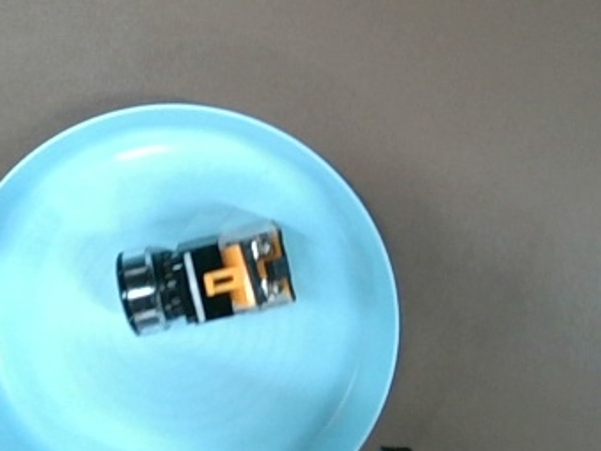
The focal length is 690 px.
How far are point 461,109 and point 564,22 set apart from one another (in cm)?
5.5

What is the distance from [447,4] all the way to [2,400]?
250 mm

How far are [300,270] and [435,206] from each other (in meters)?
0.07

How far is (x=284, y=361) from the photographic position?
0.29 meters

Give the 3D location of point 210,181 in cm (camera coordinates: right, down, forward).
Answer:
(-3.7, -1.8, 28.0)

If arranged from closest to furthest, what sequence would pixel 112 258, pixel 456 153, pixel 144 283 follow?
pixel 144 283, pixel 112 258, pixel 456 153

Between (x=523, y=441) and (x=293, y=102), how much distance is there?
0.600 ft

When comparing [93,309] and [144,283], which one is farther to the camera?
[93,309]

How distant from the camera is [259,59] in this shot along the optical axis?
286mm

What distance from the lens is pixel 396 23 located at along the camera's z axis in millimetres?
292

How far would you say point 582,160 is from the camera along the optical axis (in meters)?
0.31

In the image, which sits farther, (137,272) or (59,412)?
(59,412)

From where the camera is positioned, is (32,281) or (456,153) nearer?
(32,281)

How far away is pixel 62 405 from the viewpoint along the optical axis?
0.936ft

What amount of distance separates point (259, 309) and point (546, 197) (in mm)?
136

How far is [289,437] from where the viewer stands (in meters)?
0.30

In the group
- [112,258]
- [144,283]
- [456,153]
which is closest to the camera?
[144,283]

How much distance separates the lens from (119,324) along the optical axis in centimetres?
28.4

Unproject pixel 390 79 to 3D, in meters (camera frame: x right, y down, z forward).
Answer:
(0.037, -0.061, 0.294)

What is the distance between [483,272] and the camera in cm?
30.9

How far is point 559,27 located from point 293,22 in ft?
0.36

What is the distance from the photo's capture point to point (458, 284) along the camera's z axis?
1.012ft

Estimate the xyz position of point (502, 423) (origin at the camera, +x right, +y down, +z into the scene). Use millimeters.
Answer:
(89, 88, 319)
